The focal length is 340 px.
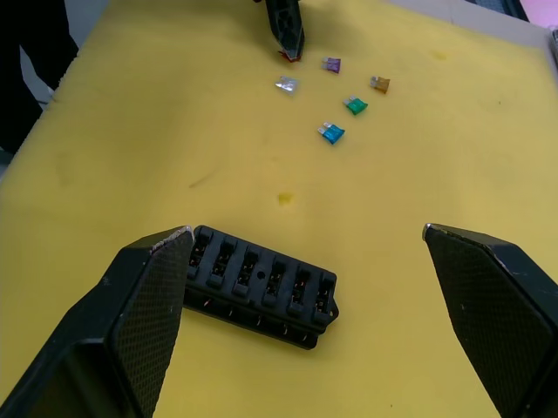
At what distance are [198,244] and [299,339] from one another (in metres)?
0.080

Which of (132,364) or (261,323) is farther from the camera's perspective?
(261,323)

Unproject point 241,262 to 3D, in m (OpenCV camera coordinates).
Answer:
(-0.021, 0.031, 0.193)

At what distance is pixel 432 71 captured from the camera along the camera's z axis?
0.365 m

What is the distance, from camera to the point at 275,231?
23.2cm

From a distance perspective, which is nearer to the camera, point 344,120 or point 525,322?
point 525,322

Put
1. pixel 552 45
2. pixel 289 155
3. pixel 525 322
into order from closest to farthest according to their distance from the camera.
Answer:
pixel 525 322 → pixel 289 155 → pixel 552 45

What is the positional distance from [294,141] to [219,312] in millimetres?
147

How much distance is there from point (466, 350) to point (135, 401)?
0.077 metres

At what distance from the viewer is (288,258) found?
202mm

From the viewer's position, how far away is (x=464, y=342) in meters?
0.084

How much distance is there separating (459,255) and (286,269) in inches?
4.83

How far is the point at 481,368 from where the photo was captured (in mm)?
77

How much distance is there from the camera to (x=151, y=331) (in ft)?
0.230

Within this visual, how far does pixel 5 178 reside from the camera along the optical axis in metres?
0.211

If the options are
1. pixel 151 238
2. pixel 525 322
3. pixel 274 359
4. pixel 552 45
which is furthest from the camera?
pixel 552 45

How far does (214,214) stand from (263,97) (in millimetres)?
121

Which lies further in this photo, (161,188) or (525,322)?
(161,188)

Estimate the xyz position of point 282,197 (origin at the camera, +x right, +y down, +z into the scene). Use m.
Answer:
(0.003, -0.008, 0.246)

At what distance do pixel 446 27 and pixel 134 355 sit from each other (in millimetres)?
507

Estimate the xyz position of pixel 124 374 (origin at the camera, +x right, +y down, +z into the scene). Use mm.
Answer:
(-28, 30, 60)

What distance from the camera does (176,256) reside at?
0.292 feet

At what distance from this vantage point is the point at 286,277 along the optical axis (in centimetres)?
19.6
